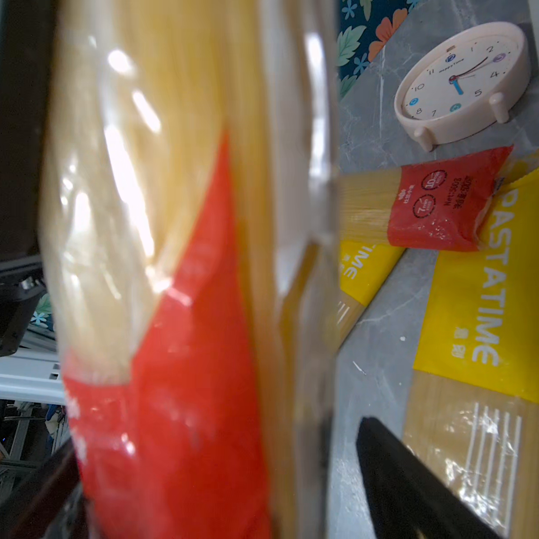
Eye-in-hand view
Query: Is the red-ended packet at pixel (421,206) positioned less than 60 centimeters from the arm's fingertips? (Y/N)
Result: Y
